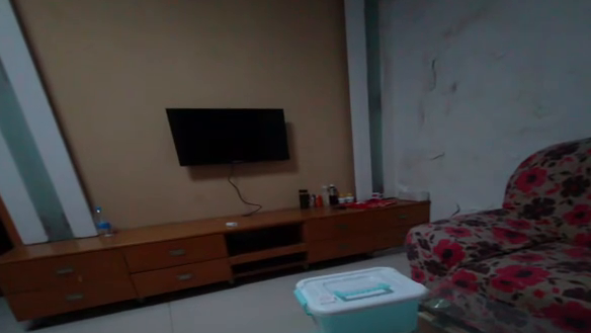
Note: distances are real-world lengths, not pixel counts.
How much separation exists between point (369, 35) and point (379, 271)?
240.7cm

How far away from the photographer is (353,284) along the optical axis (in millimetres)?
636

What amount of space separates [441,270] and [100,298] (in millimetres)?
1796

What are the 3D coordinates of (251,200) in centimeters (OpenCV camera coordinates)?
(-31.6, 32.8, 234.3)

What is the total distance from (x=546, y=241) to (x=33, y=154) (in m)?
2.47

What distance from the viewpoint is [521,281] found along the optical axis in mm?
885

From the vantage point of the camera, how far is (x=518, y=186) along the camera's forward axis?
60.36 inches

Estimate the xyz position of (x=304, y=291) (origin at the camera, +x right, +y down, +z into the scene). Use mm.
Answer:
(19, 342, 610)

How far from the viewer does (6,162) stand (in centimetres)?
174.7

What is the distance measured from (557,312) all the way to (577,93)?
1442mm

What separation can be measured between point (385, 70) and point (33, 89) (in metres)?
2.11

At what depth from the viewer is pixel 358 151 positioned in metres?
2.74

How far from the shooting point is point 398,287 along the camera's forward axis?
59.4 centimetres

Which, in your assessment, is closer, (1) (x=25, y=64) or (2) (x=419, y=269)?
(2) (x=419, y=269)

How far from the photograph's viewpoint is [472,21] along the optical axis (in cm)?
209.6

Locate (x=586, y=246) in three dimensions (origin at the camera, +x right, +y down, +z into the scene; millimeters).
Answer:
(1166, 406, 1175)

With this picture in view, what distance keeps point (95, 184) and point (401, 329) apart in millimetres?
2029

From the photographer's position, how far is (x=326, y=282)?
0.65m

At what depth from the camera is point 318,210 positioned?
256.4cm
